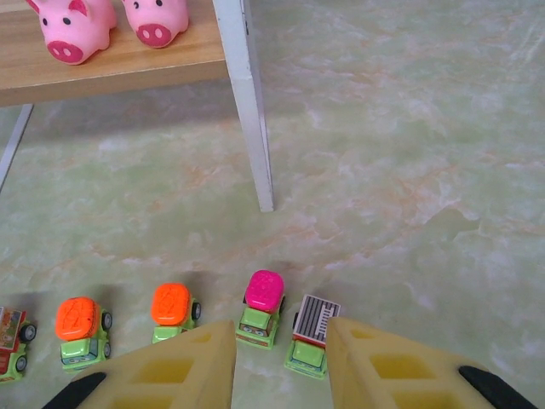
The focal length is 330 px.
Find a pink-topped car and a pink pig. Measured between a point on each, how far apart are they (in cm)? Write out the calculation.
Pink-topped car: pixel (264, 298), depth: about 23.5 cm
Pink pig: pixel (156, 20), depth: about 16.6 cm
Difference across the image: about 16.8 cm
Depth difference = 23.5 - 16.6 = 6.9 cm
Total distance = sqrt(difference across the image^2 + depth difference^2) = sqrt(16.8^2 + 6.9^2) = 18.2 cm
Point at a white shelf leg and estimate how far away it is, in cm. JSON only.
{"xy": [233, 16], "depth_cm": 14.8}
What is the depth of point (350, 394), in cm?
6.9
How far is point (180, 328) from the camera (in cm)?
23.5
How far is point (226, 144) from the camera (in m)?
0.35
